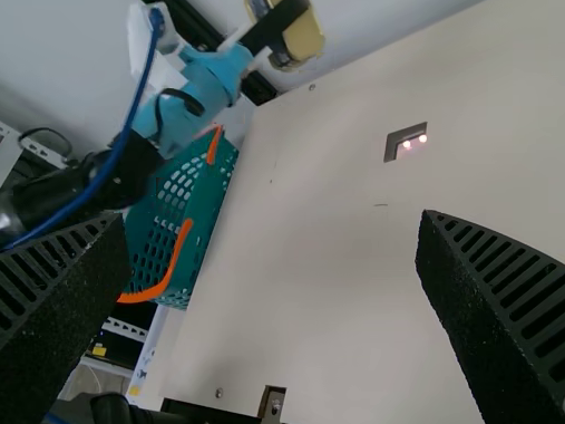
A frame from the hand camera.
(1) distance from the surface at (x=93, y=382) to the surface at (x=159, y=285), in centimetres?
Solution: about 194.0 cm
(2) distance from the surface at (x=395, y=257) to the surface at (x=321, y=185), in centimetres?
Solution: about 20.0 cm
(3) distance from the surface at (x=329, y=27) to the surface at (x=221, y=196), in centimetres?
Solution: about 37.0 cm
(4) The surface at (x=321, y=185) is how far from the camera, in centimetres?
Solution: about 67.7 cm
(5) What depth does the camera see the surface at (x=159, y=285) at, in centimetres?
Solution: about 77.4 cm
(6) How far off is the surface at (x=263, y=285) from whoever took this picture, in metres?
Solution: about 0.655 m
